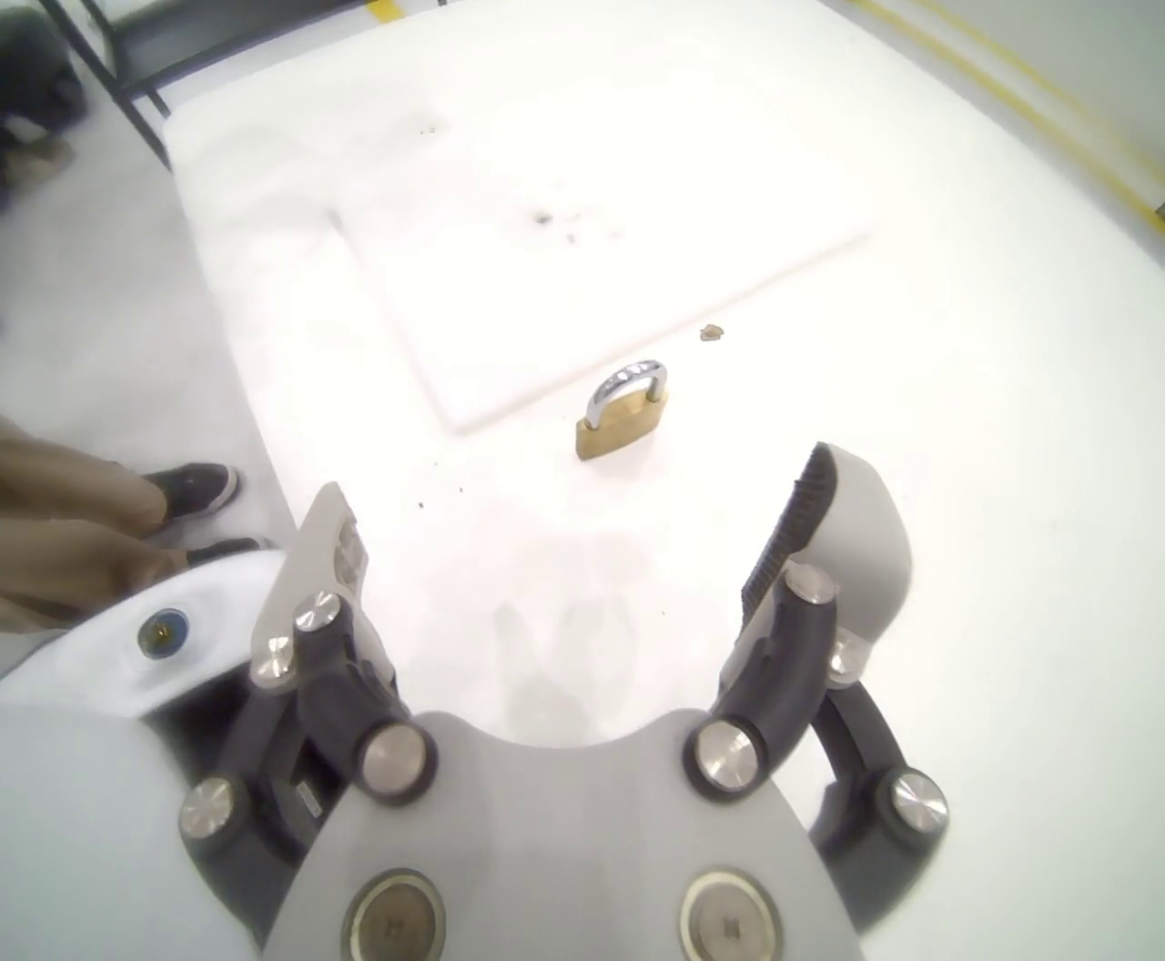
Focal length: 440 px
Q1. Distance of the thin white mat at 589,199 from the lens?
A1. 0.284 metres.

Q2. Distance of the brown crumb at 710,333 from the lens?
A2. 0.250 metres.

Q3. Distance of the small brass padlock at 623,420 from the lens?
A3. 0.208 metres.

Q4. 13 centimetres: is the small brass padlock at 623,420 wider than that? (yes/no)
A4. No.

